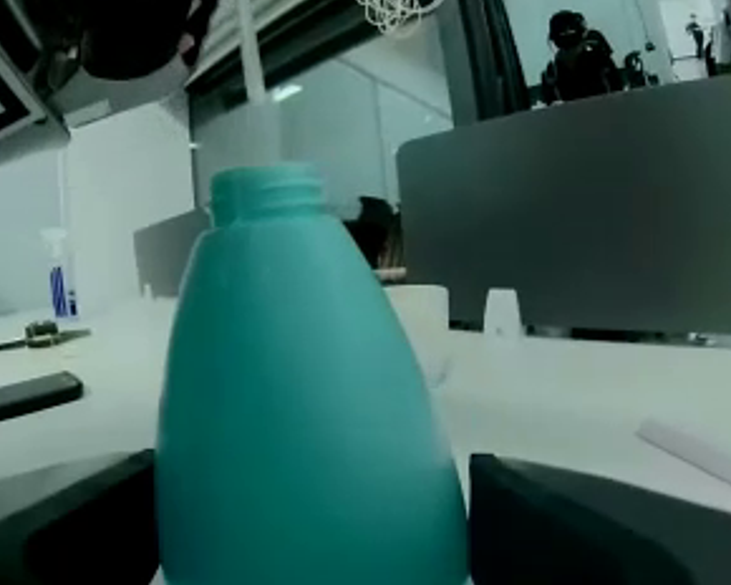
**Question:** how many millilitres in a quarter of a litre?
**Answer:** A quarter of a litre is 250 millilitres.

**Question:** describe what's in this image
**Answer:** A wrist-camera view of a teal bottle with an open threaded neck up close between dark gripper fingers, with a white table, grey divider panels and people in the background.

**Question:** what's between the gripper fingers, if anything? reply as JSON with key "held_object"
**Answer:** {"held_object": "teal bottle"}

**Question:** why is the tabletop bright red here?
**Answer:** It isn't, the tabletop is white.

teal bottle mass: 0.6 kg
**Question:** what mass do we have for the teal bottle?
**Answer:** 0.6 kg

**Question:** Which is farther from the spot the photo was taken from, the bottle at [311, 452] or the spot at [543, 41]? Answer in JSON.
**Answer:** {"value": "spot at [543, 41]"}

